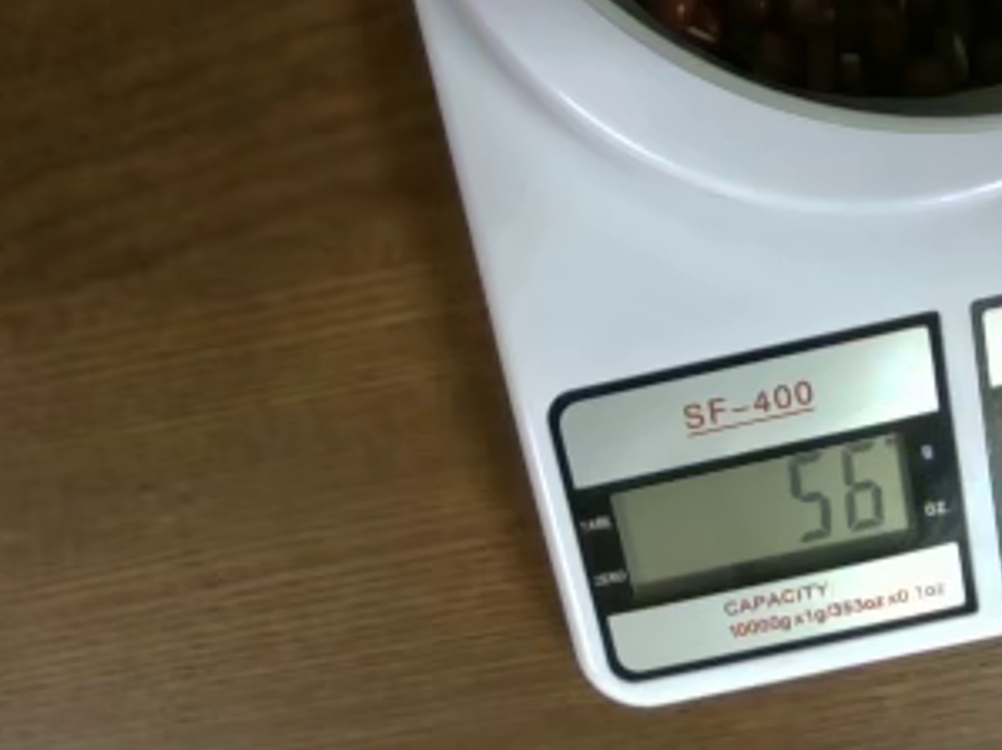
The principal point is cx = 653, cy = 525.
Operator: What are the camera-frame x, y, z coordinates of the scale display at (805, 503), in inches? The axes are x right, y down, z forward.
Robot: [1.1, -0.1, 7.6]
